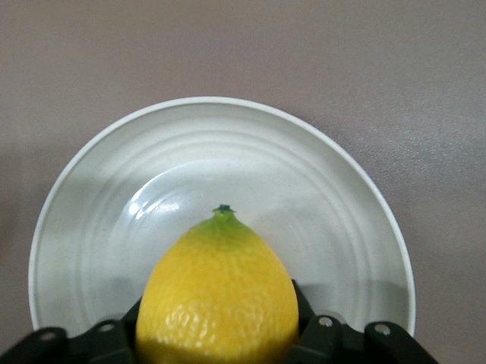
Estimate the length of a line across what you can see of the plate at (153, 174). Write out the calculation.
Physical span ≈ 17.9 cm
Edge pixels: (40, 217), (392, 214)
Span in the image = √((392 - 40)² + (217 - 214)²) = 352 px
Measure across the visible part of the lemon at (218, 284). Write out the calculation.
Physical span ≈ 5.8 cm
Edge pixels: (147, 284), (291, 284)
Span in the image = 291 - 147 = 144 px
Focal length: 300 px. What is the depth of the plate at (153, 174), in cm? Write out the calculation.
Depth = focal length · physical span / span in the image = 300 · 17.9 / 352 = 15.3 cm
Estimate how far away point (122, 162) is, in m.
0.157
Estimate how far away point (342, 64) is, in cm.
15.7
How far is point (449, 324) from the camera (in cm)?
15.3
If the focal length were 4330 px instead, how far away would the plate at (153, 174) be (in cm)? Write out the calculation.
Depth = focal length · physical span / span in the image = 4330 · 17.9 / 352 = 220.2 cm
